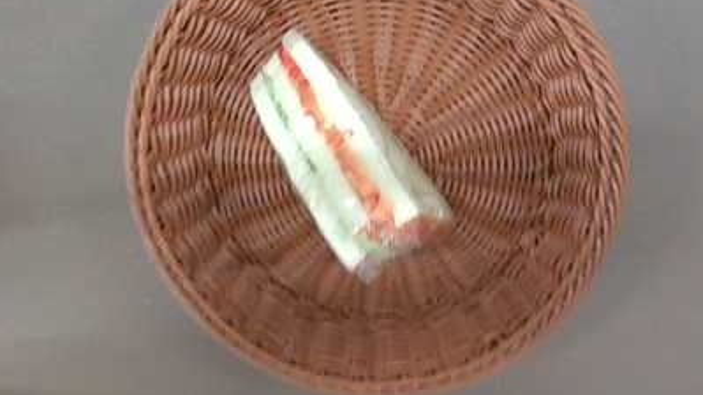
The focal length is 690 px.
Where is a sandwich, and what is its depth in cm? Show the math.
Pixel: (347, 152)
Endpoints: (292, 183), (380, 119)
Size in the image = sqrt((380 - 292)**2 + (183 - 119)**2) = 109 px
Real size ~ 5.8 cm
Depth = focal length * real size / size in the image = 690 * 5.8 / 109 = 36.7 cm
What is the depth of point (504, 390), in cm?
50.9
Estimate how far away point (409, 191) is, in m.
0.340
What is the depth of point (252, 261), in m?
0.462
